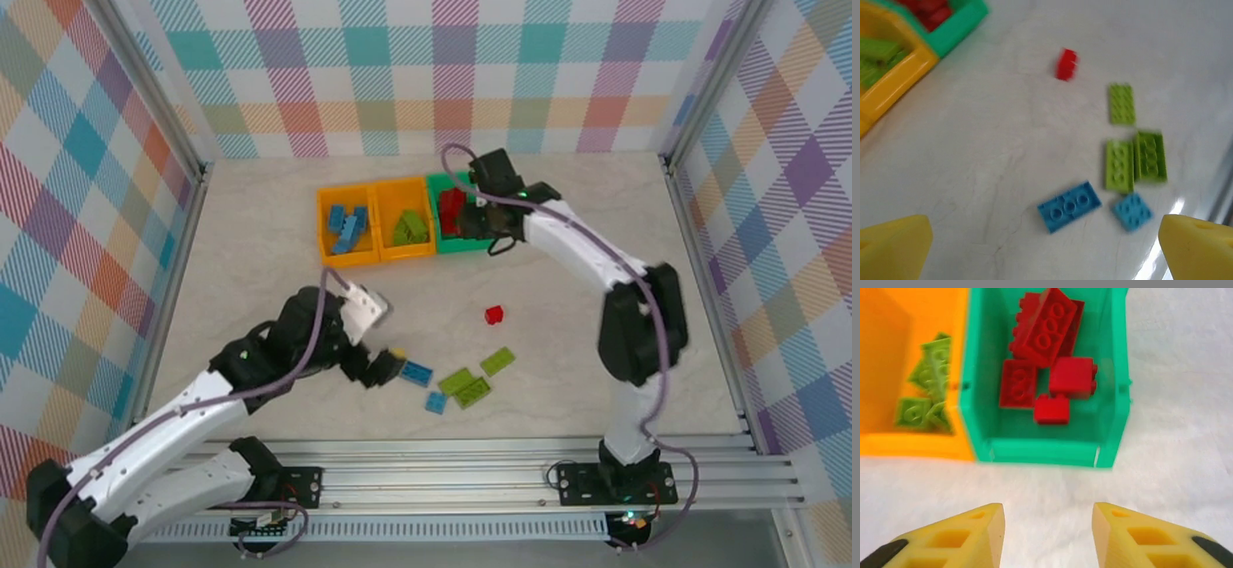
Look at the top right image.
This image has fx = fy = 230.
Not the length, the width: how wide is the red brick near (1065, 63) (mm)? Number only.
27

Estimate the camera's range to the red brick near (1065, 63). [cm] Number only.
31.3

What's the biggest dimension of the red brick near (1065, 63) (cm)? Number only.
4.3

